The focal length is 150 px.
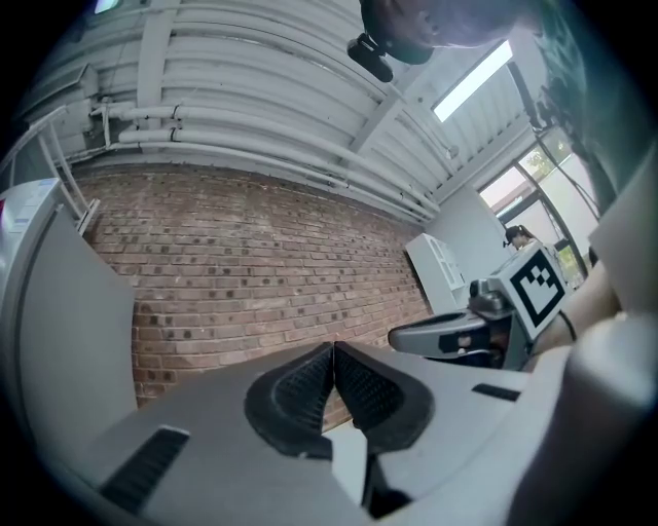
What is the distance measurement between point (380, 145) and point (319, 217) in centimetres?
121.6

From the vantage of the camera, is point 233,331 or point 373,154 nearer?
point 233,331

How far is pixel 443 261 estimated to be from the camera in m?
1.43

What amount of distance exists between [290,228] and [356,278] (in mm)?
601

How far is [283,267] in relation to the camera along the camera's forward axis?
2.914 ft

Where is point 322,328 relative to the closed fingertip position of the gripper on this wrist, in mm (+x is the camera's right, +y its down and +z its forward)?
(-59, 305, 719)

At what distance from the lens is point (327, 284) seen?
986mm

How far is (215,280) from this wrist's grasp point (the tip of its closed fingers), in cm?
80.3

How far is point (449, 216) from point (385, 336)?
2.33 metres

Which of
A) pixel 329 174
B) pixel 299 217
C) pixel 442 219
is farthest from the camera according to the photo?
pixel 442 219

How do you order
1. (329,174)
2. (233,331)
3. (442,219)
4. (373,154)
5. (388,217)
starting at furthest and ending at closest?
(442,219) > (388,217) > (373,154) > (329,174) > (233,331)

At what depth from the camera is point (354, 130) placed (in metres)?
1.31

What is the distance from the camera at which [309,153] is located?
4.635ft

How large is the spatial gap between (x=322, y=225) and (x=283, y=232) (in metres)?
0.35

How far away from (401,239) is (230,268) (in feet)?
5.97

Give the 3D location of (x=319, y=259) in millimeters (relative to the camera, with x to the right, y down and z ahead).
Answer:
(-84, -35, 1050)

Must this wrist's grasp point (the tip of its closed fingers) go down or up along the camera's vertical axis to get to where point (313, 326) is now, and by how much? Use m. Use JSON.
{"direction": "down", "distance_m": 0.285}

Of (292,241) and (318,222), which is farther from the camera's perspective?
(318,222)

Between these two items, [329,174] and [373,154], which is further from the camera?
[373,154]

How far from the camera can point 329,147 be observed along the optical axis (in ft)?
3.51

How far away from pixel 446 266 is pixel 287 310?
1.59 metres

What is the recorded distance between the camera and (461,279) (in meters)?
1.54

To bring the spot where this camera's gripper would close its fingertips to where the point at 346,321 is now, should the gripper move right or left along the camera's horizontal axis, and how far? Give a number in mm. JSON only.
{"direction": "right", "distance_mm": 89}

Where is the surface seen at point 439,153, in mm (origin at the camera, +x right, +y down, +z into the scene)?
(1564, -1613, 1685)

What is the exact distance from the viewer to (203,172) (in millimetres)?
893

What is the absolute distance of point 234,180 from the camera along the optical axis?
39.85 inches

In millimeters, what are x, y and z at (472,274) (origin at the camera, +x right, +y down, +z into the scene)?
(2025, 149, 1770)
